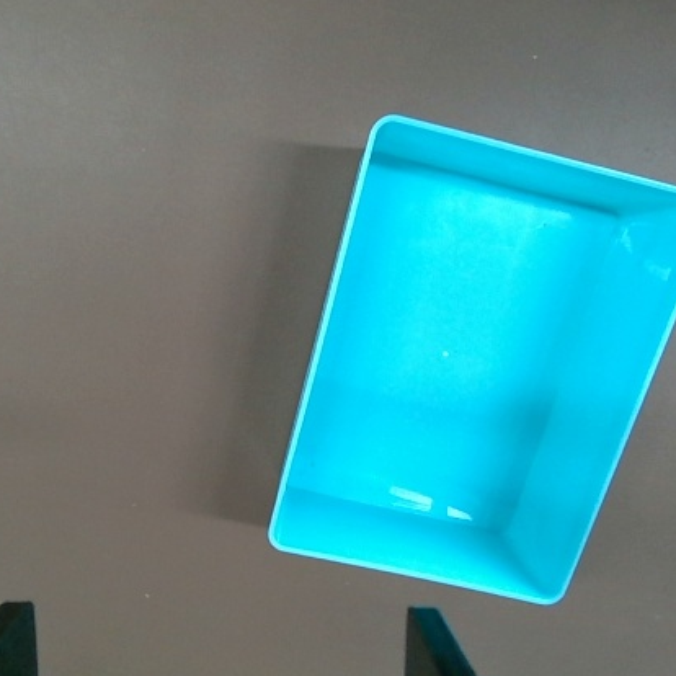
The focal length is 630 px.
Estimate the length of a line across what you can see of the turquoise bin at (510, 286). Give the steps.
Real size ≈ 25.0 cm
Opposite edges: (320, 327), (638, 409)
Size in pixels = √((638 − 320)² + (409 − 327)²) = 328 px
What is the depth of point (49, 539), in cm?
60.0
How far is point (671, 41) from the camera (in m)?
0.487
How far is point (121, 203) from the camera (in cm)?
52.1
